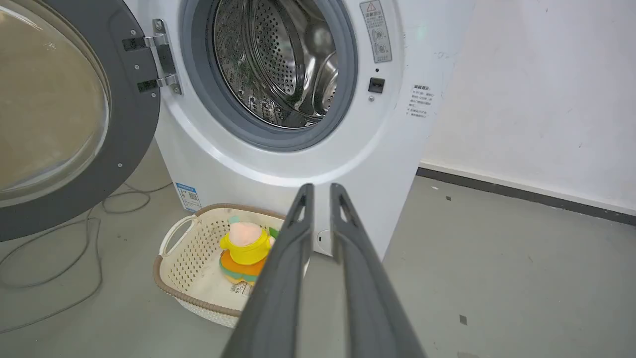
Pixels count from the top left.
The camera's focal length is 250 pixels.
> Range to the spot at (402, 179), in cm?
43.8
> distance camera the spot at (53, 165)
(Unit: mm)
360
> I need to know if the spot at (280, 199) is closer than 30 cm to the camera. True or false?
False
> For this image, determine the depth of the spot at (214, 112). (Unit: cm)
51.5
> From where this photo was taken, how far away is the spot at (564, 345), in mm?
515
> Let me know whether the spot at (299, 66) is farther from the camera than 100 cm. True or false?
False
